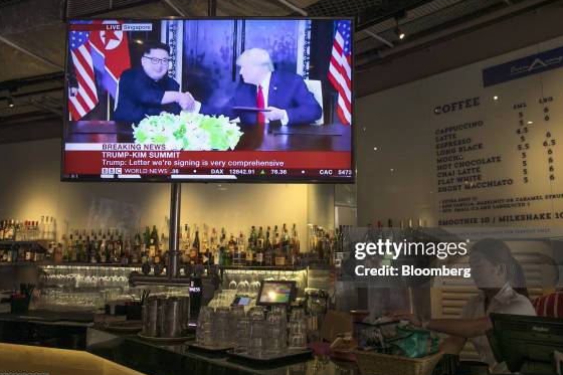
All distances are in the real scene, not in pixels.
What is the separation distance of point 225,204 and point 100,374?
89.7 inches

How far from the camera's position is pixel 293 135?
2.51m

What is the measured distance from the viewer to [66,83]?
8.81 ft

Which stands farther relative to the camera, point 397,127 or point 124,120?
point 397,127

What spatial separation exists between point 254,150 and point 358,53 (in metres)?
2.42

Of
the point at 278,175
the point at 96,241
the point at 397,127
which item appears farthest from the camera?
the point at 96,241

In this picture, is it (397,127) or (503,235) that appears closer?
(503,235)

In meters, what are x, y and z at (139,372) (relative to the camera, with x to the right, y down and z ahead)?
(-0.63, 0.82, 2.26)

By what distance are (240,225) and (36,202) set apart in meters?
2.69

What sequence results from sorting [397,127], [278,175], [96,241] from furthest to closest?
[96,241] → [397,127] → [278,175]

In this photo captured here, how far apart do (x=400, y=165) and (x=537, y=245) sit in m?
1.23

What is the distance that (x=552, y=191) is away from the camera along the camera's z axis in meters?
3.28

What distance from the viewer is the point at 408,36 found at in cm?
430

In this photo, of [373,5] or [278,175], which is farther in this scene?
[373,5]

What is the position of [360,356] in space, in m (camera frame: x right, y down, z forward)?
(0.24, 0.52, 1.56)

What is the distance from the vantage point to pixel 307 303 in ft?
9.18

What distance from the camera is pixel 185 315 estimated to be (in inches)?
93.5

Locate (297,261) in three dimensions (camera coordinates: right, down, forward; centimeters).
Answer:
(13, 62, 428)

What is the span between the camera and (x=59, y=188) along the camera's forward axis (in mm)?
5800

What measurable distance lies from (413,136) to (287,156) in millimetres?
1937

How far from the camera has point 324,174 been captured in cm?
248

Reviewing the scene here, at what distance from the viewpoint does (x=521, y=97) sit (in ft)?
11.5

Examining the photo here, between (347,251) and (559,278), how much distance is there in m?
1.52
